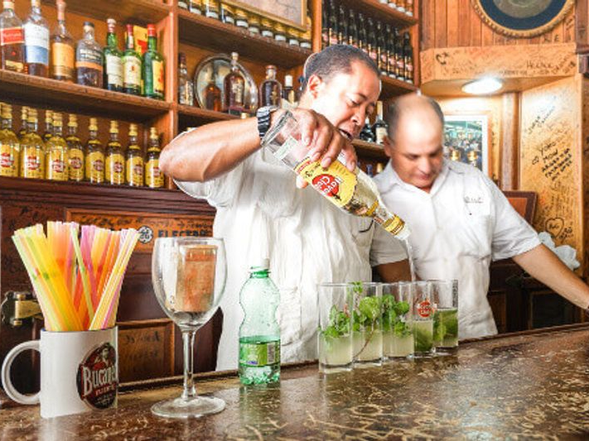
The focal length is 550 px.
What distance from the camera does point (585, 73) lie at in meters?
3.11

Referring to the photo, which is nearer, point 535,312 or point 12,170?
point 12,170

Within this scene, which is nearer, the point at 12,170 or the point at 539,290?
the point at 12,170

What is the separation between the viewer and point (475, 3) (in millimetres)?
3303

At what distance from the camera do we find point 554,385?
2.51ft

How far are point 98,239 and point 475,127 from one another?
3140 mm

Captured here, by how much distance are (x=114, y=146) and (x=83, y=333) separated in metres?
1.64

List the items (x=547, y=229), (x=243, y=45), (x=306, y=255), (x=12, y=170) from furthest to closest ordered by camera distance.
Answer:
(x=547, y=229), (x=243, y=45), (x=12, y=170), (x=306, y=255)

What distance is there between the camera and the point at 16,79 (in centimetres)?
189

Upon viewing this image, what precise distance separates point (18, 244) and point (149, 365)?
1287 millimetres

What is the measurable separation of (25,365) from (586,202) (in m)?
2.97

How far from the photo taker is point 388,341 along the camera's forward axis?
954 mm

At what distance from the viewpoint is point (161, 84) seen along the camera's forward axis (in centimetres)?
225

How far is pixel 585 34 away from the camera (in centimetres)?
324

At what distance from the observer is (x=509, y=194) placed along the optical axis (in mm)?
3232

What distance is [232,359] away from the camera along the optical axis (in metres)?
1.39

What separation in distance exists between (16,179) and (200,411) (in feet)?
4.08

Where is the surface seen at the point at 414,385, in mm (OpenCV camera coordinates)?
(171, 234, 774)

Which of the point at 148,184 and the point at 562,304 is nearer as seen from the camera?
the point at 148,184

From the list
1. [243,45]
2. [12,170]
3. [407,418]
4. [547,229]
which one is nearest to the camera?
[407,418]

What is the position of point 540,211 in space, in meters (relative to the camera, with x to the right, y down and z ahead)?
(1.49, -0.06, 3.30)

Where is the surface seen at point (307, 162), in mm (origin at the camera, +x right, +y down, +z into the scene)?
(22, -97, 916)

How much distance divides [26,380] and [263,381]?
111cm
